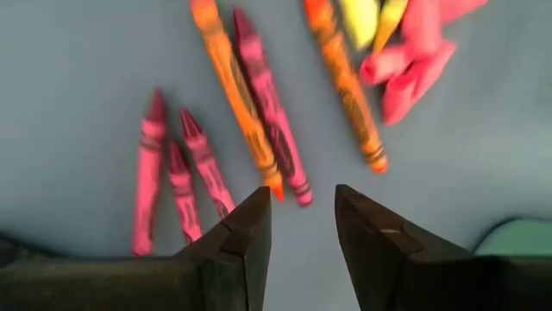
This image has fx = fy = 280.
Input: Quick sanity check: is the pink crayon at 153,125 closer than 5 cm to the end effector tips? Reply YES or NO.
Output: NO
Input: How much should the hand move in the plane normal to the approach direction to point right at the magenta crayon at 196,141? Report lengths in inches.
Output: left 1.6 in, up 0.8 in
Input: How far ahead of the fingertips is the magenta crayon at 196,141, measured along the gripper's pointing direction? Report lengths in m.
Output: 0.011 m
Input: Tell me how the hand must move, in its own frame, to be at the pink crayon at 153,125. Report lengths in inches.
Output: left 2.2 in, up 1.1 in, forward 0.3 in
